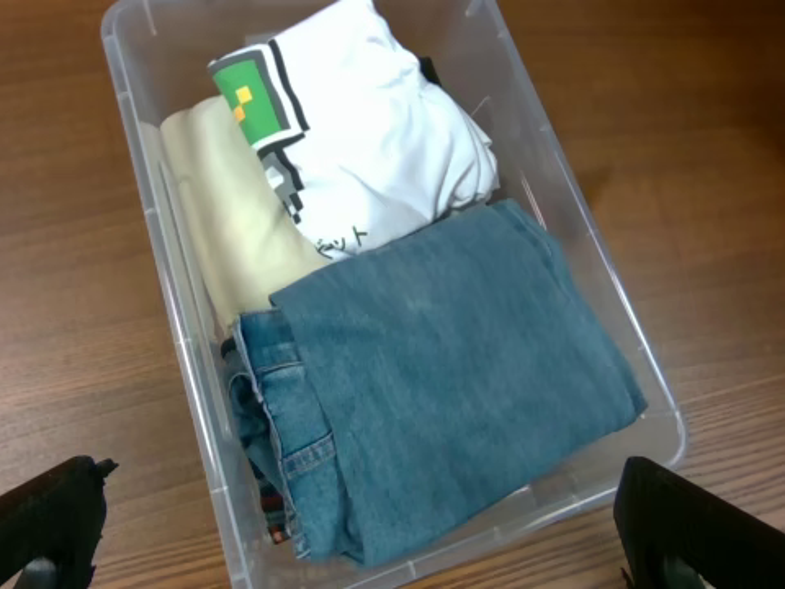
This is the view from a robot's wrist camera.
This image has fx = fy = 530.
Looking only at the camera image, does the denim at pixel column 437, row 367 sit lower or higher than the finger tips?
higher
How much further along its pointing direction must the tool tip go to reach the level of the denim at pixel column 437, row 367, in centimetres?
20.0
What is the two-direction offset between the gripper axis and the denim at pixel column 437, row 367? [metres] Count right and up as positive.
(+0.043, -0.109)
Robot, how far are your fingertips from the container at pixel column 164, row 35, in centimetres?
37.8
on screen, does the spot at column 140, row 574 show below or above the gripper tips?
below
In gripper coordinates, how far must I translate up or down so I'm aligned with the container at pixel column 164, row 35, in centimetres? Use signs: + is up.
+7.3
